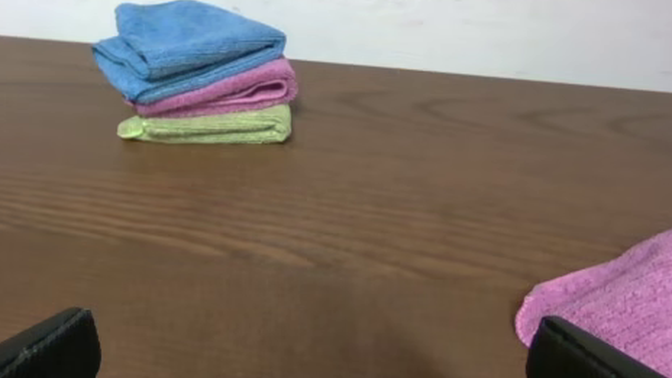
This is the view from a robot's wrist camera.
Is the camera closer to the spot at pixel (480, 364) than to the spot at pixel (368, 178)? (Y/N)
Y
Which of the spot at pixel (626, 212) and the spot at pixel (194, 259) is the camera farther from?
My answer is the spot at pixel (626, 212).
I want to know how far the spot at pixel (90, 125) is from the camera.
About 44.2 cm.
Tell me the distance between the camera and the spot at pixel (184, 141).
42.4 cm or so.
What's the distance to the spot at pixel (422, 32) from the camera position?
Roughly 60.3 cm.
